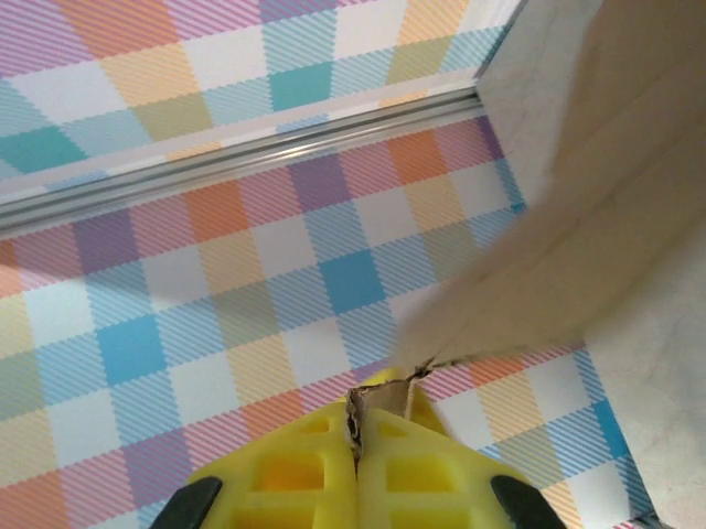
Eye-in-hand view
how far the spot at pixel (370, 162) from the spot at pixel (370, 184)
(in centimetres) 4.0
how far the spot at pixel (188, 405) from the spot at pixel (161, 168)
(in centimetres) 36.4
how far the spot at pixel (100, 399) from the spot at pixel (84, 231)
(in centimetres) 25.7
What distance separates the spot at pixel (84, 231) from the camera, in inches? 26.4
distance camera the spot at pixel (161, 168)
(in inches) 26.5
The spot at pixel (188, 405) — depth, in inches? 25.0
